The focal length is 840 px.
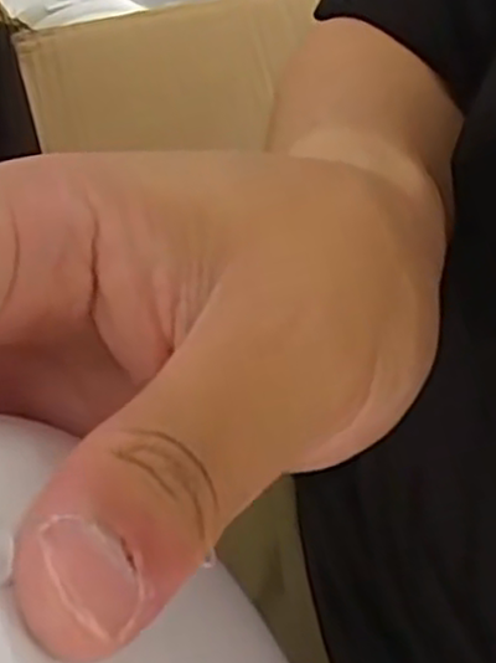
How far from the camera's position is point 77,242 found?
0.125 metres

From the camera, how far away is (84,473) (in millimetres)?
110

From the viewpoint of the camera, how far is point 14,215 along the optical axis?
0.117 m

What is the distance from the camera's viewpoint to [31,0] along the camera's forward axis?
0.639 m

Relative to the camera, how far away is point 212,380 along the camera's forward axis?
0.120 meters

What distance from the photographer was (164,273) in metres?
0.132

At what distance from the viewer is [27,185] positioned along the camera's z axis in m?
0.119

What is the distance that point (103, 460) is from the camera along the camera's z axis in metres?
0.112

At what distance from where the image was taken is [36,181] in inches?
4.74
